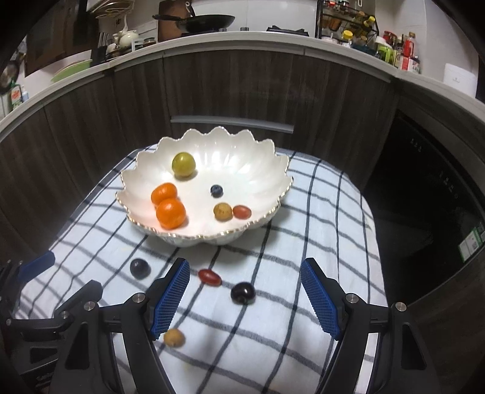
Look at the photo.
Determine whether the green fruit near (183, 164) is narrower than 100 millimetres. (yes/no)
Yes.
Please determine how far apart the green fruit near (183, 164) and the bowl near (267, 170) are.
Roughly 153 millimetres.
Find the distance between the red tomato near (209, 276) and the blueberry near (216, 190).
Roughly 149 millimetres.
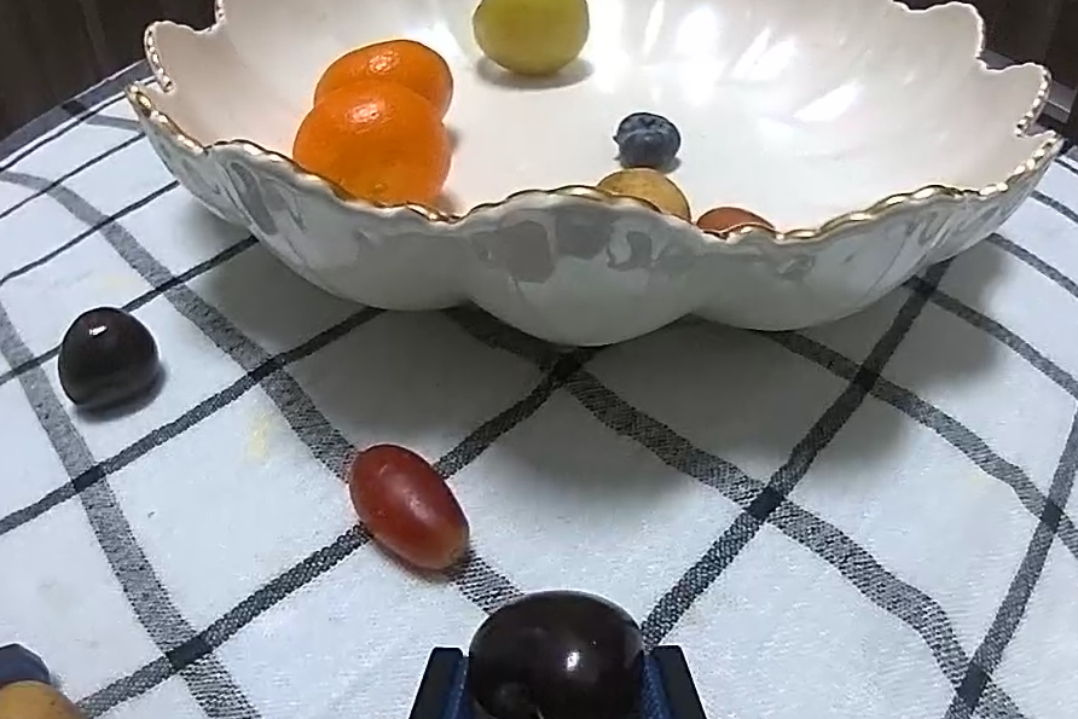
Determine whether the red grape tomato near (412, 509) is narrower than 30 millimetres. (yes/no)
Yes.
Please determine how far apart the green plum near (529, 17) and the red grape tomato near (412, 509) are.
Roughly 210 millimetres.
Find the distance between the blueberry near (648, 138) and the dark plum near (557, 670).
Roughly 177 millimetres.
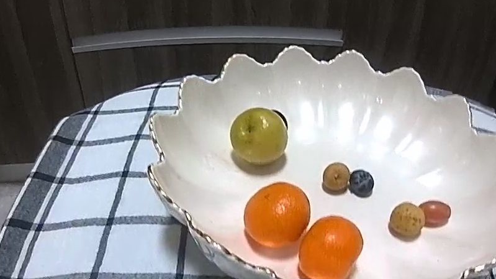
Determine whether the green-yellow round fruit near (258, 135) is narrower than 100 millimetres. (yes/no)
Yes.
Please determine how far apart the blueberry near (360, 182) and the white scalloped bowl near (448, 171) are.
Roughly 89 millimetres.
